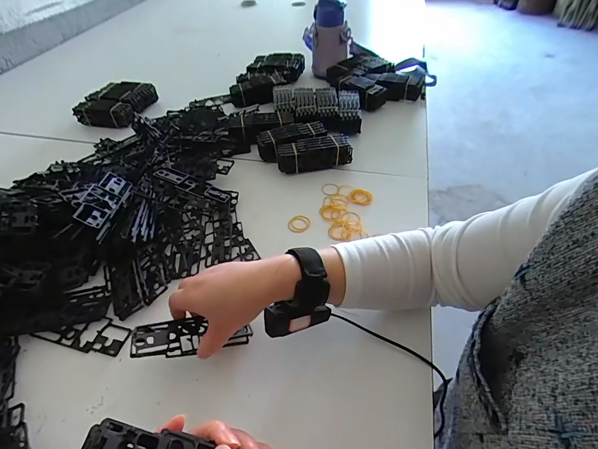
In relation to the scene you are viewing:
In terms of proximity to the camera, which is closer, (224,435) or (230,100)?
(224,435)

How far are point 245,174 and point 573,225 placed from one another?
1.559 ft

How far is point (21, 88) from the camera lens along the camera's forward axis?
1.164m

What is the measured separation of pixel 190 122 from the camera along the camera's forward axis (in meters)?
0.685

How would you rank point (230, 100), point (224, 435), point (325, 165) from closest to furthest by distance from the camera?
point (224, 435)
point (325, 165)
point (230, 100)

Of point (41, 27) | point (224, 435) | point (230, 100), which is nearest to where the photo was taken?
point (224, 435)

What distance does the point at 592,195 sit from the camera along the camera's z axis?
200mm

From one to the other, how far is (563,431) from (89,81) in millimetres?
1661

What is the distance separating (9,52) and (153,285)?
111.8 cm

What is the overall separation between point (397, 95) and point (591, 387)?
700 mm

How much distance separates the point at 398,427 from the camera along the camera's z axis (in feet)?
1.167

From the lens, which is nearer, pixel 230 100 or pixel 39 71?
pixel 230 100

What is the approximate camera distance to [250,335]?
381mm

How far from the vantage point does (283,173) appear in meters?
0.588

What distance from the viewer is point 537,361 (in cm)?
23.0

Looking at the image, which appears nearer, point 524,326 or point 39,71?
point 524,326

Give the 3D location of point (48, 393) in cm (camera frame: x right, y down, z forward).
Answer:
(-27.1, 18.2, 35.9)

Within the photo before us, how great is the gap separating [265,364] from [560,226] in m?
0.307

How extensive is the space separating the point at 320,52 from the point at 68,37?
3.263 feet

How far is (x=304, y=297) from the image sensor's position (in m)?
0.323

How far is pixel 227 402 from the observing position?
1.188 feet

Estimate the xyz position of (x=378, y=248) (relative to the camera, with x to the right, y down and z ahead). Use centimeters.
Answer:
(8.5, 2.5, 35.2)

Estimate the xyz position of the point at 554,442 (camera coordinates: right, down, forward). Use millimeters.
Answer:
(149, 127, 193)
